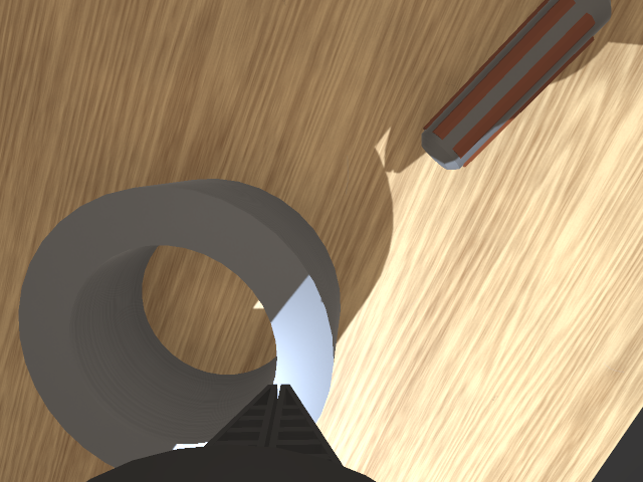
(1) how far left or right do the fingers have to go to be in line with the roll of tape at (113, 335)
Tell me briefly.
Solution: 3.0 inches left, more or less.
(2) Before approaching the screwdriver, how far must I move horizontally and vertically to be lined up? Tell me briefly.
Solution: 3.1 inches right and 3.6 inches up in the gripper frame.
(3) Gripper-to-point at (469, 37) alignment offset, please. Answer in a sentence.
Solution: Move 2.8 inches right and 4.4 inches up to align with the point at (469, 37).
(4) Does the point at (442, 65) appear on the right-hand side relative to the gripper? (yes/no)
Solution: yes
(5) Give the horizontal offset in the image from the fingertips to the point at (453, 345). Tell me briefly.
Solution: Approximately 2.9 inches right.
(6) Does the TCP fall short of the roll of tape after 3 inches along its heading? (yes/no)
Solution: no
